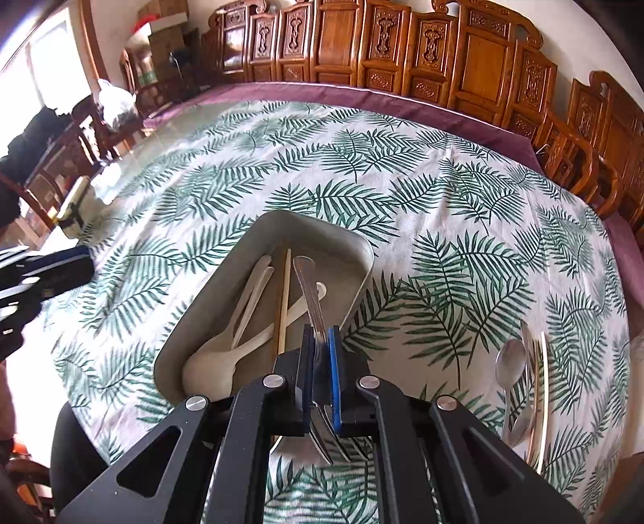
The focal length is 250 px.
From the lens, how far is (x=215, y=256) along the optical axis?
28.8cm

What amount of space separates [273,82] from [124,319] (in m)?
1.44

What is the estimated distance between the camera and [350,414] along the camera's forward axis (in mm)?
70

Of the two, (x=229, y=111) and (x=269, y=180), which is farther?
(x=229, y=111)

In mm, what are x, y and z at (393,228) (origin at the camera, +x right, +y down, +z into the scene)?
(90, -54, 297)

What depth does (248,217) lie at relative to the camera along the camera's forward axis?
12.63 inches

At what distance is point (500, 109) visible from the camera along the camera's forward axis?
0.69 m

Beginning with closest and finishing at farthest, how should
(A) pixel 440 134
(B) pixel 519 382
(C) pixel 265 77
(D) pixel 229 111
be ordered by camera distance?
(B) pixel 519 382
(A) pixel 440 134
(D) pixel 229 111
(C) pixel 265 77

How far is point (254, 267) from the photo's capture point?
0.26 m

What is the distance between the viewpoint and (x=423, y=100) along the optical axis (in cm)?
87.1

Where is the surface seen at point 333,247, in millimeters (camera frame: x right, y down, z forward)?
(13, -25, 252)

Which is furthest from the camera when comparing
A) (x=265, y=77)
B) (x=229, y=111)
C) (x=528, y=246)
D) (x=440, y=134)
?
(x=265, y=77)

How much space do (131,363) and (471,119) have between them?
49.37 inches

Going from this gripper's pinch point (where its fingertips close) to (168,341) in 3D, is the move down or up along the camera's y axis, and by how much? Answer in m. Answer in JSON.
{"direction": "down", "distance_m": 0.022}

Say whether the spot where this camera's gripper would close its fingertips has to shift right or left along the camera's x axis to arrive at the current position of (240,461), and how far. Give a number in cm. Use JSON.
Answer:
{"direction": "left", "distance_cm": 2.1}

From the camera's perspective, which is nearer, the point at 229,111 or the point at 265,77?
the point at 229,111

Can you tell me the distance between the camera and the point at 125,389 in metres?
0.20

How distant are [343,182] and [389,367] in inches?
10.25

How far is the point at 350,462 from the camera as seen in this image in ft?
0.54

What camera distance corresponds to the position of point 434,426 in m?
0.06

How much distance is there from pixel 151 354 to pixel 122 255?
0.19 meters

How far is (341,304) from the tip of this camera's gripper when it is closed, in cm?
11.5

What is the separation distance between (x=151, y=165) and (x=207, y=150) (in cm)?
16.0

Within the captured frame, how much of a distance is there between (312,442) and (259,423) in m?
0.15

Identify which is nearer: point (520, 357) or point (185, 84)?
point (520, 357)

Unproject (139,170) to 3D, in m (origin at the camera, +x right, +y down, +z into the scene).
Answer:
(-0.446, -0.250, 0.451)

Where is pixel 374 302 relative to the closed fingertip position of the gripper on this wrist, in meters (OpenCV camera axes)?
(0.054, -0.006, 0.117)
